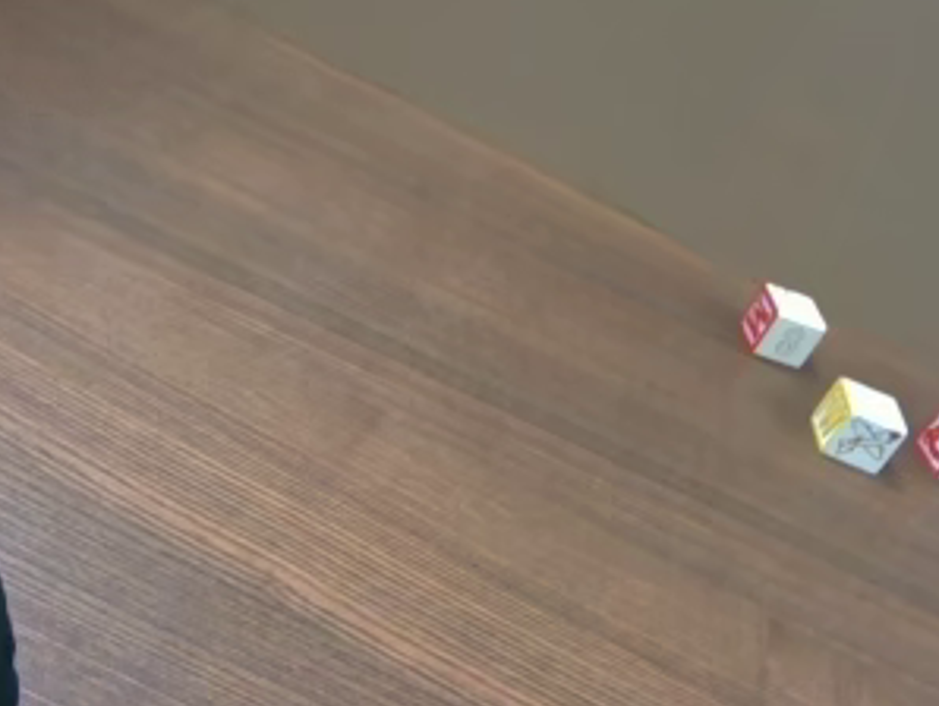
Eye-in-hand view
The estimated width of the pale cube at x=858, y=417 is 4 cm.
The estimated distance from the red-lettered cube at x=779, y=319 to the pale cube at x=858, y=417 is 7 cm.
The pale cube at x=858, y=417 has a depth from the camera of 48 cm.
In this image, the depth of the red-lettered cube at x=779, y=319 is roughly 54 cm.
